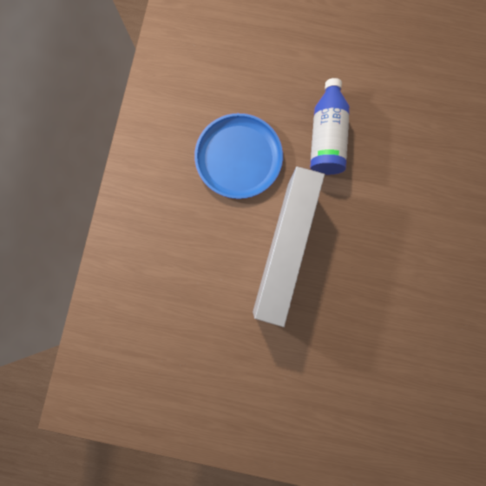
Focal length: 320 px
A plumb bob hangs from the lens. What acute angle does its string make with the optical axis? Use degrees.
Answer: 6
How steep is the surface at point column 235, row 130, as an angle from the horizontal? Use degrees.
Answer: 1
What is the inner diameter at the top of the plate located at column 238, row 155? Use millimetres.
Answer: 158
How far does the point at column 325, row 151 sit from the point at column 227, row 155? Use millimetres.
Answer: 184
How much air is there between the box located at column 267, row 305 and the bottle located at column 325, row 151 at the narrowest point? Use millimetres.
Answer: 31
